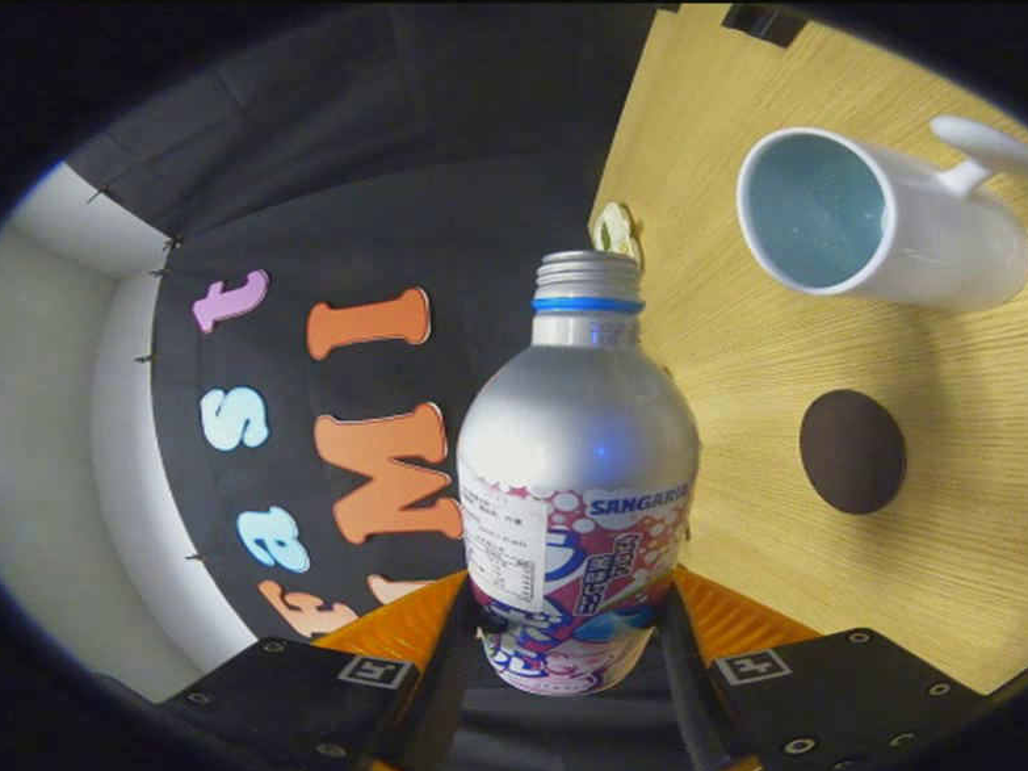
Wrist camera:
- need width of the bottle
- 6.0 centimetres
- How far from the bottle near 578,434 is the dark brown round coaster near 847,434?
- 17.5 centimetres
